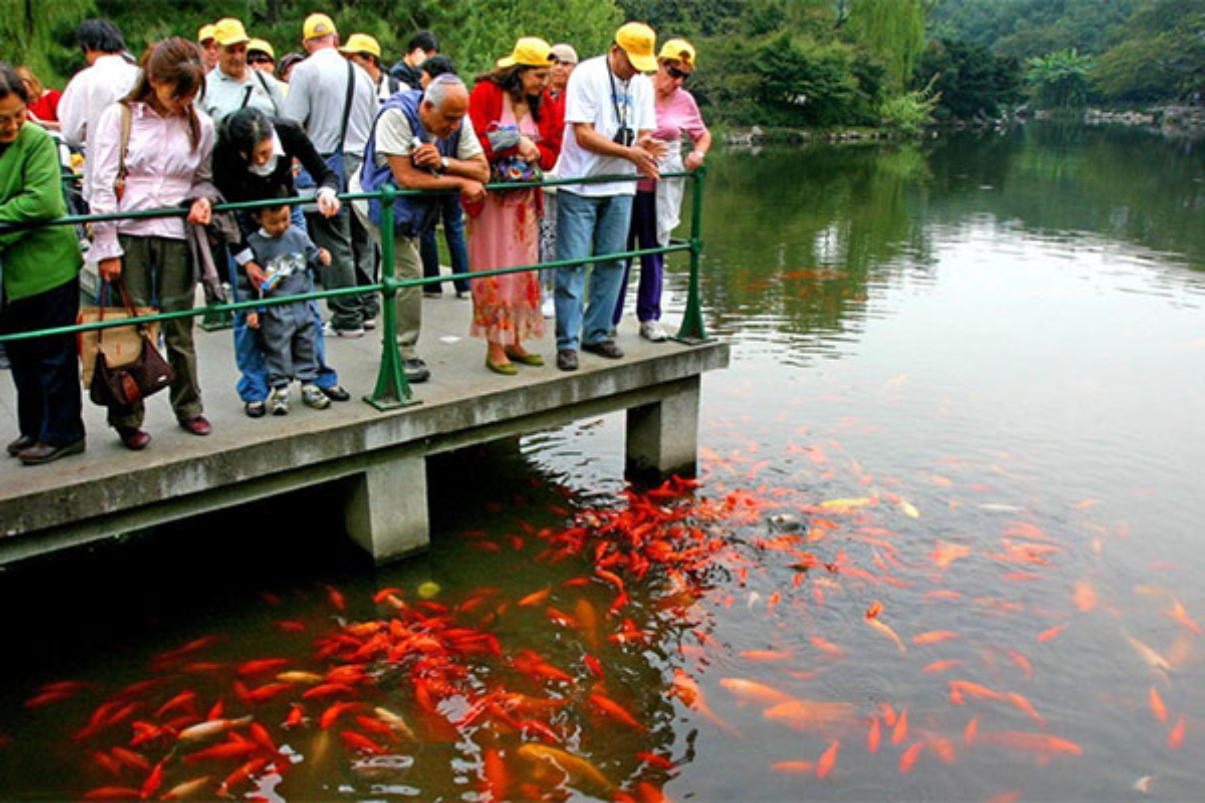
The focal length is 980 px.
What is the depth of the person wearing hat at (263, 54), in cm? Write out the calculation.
Edges: (261, 38), (261, 71)
Actual span ≈ 25.2 cm
Span in the image = 71 − 38 = 33 px
Distance from the camera = focal length × actual span ÷ span in the image = 980 × 25.2 ÷ 33 = 748.4 cm
